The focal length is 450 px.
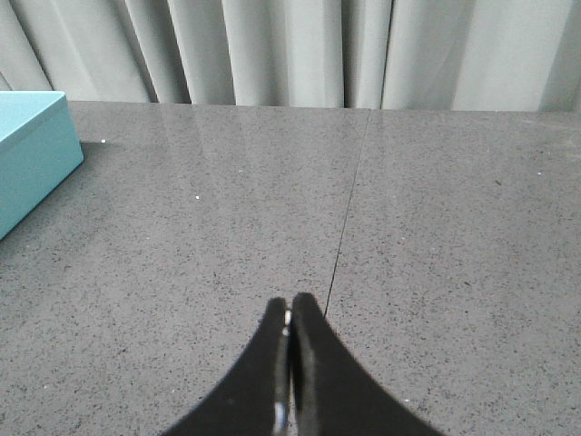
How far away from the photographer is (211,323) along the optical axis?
1.323 feet

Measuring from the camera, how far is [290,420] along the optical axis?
0.09m

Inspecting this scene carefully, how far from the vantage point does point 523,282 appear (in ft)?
1.34

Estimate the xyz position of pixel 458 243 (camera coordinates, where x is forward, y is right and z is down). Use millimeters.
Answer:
(456, 174, 37)

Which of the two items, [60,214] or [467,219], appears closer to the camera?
[467,219]

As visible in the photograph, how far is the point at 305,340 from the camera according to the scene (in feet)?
0.29

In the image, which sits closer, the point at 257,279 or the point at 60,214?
the point at 257,279

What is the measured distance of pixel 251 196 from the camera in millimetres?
551

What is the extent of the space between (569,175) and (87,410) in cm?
55.3

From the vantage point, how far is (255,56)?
0.72 metres

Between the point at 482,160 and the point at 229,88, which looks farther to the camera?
the point at 229,88

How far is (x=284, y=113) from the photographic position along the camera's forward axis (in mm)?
726

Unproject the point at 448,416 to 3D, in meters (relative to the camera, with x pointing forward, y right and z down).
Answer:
(0.321, 0.114, 0.148)

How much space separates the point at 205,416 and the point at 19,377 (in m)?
0.39

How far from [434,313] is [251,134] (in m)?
0.40

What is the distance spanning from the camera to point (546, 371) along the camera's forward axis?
0.34 meters

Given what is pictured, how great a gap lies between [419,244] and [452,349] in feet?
0.41

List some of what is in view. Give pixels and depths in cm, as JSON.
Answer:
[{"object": "box", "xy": [32, 154], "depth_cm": 55.0}]
